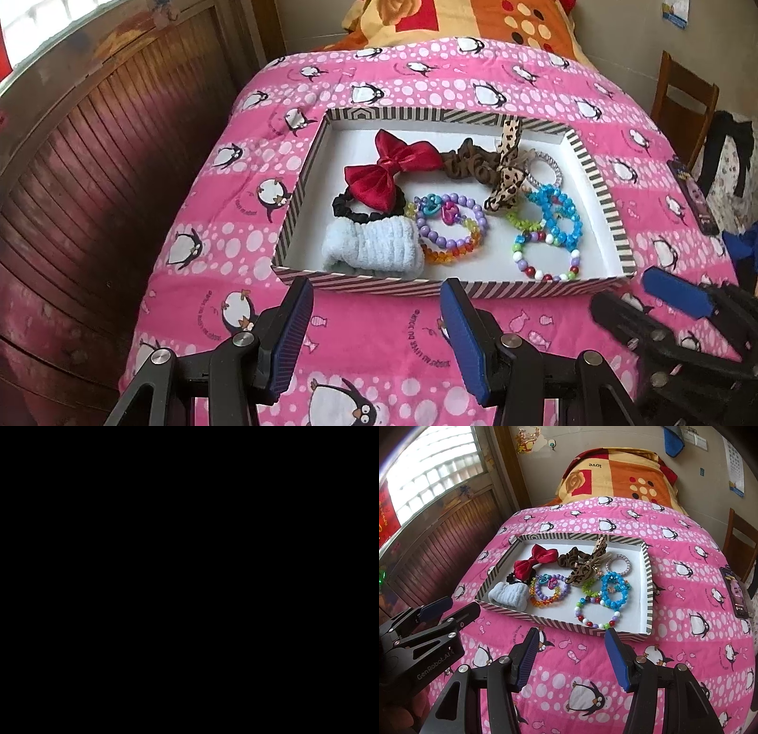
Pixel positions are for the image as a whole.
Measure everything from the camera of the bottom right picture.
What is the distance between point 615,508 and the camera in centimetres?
41.4

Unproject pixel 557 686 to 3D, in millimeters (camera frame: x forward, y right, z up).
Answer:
(181, -18, -132)

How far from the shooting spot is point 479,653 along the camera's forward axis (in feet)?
0.735

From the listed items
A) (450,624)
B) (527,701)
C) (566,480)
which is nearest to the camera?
(450,624)

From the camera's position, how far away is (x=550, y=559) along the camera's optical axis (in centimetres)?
30.8

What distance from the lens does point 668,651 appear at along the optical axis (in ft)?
0.585

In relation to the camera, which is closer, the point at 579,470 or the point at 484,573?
the point at 484,573

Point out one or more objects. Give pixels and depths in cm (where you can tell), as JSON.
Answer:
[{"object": "multicoloured bead bracelet", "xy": [596, 613]}, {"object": "tray", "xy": [648, 577], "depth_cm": 23.2}]

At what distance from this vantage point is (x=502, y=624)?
0.256 metres

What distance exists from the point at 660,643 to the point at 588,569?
0.611ft

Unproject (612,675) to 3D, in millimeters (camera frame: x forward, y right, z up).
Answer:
(179, 60, -115)

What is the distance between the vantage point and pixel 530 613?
0.261 m

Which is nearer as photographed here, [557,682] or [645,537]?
[557,682]

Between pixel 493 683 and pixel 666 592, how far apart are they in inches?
11.69

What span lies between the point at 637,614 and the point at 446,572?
2.025 feet

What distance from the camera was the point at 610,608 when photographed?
24.1 cm

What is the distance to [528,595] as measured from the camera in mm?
267

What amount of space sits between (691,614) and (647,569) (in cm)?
12.6
